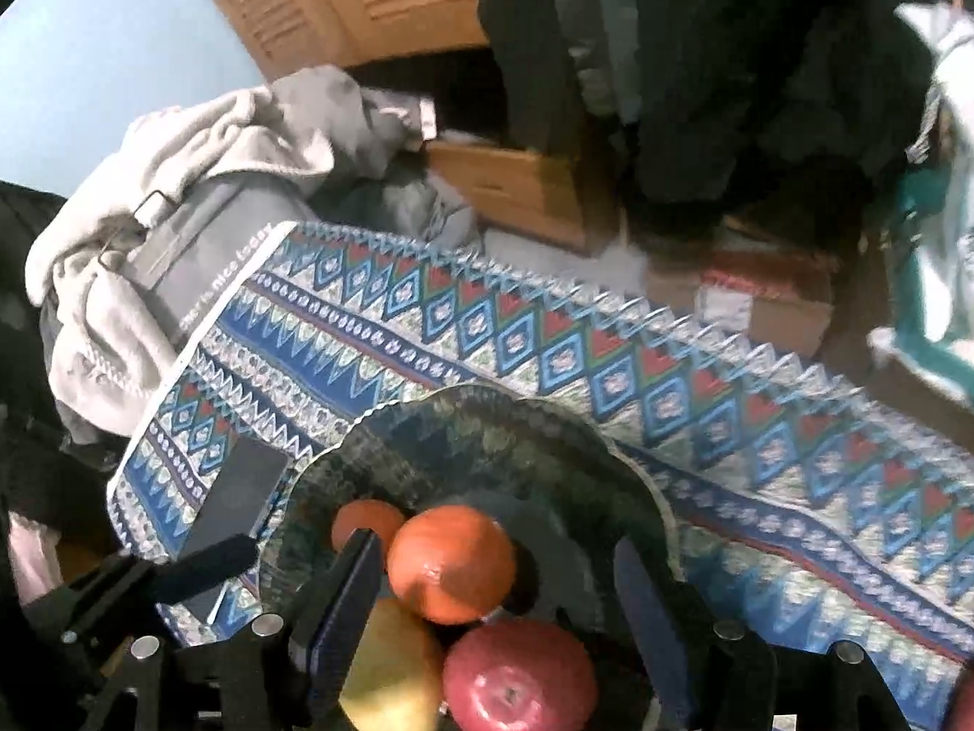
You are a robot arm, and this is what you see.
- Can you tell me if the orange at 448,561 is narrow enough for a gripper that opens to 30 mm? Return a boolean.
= false
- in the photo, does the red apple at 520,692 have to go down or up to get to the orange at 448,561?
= up
